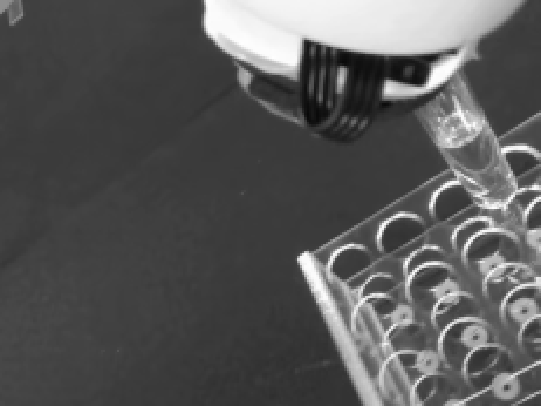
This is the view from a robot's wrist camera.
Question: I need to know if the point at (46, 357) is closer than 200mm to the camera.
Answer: no

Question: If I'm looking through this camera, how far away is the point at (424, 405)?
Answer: around 266mm

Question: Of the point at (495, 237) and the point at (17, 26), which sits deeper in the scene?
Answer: the point at (17, 26)

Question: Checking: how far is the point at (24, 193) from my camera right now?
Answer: around 495mm

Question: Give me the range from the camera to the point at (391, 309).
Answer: around 289mm

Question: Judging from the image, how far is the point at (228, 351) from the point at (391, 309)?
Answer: around 99mm

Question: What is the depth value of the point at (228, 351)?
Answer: around 336mm

